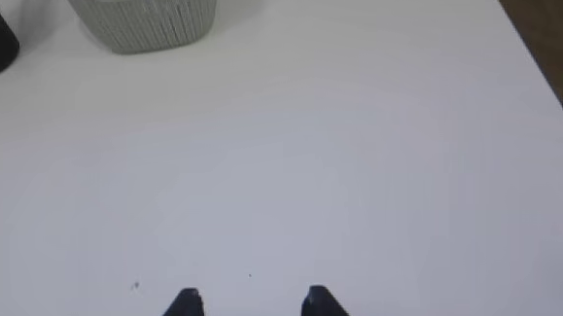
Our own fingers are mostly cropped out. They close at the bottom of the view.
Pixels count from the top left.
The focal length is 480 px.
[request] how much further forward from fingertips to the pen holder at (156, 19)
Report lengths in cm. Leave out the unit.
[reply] 41
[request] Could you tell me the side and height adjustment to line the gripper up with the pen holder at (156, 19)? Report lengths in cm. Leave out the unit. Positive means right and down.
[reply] (-8, -4)
